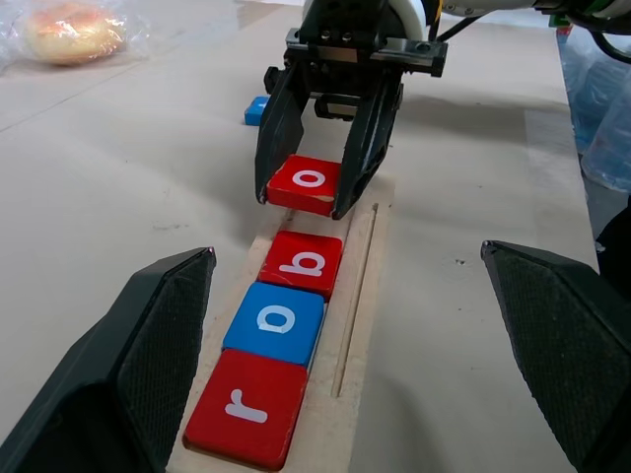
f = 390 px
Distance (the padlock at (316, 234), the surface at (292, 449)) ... Not found.
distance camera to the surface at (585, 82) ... 1292 millimeters.
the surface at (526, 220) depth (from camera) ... 190 millimeters.
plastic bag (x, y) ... (70, 32)
